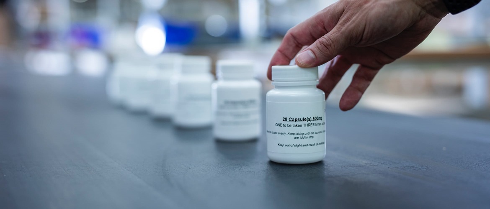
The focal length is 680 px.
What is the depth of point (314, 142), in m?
0.556
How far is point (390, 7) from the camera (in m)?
0.527
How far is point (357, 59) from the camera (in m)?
0.648
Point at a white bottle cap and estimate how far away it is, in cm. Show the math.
Pixel: (294, 73)
Edge pixels: (272, 73), (317, 74)
Size in the image = √((317 − 272)² + (74 − 73)²) = 45 px
Physical size ≈ 3.7 cm
Distance from the camera = focal length × physical size / size in the image = 680 × 3.7 / 45 = 55.9 cm
